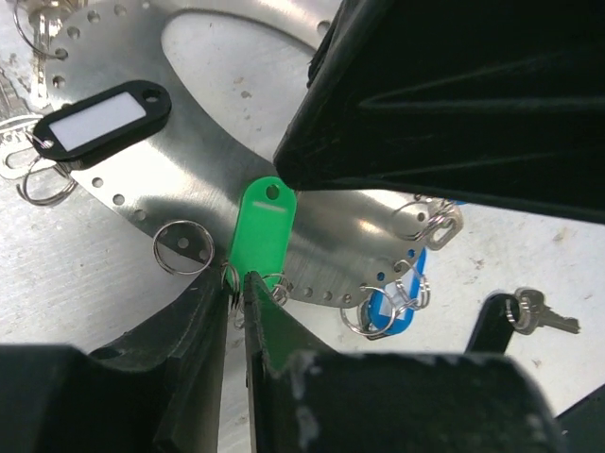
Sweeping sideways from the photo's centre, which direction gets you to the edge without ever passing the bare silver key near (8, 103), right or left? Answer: right
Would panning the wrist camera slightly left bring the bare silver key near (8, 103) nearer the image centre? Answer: yes
